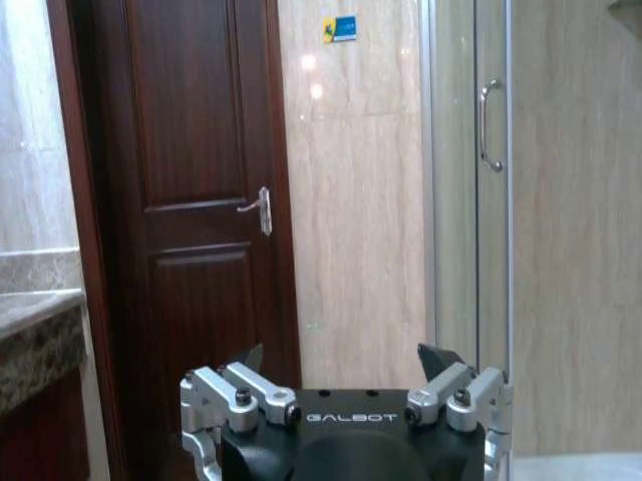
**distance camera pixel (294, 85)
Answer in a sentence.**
The range from the camera to pixel (294, 85) is 4.0 feet.

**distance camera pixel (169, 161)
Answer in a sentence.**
The range from the camera to pixel (169, 161) is 4.4 feet.

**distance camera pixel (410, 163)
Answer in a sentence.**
The range from the camera to pixel (410, 163) is 4.1 feet.

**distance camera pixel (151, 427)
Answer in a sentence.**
The range from the camera to pixel (151, 427) is 4.7 feet.

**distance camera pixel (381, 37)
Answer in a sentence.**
The range from the camera to pixel (381, 37) is 4.0 feet.

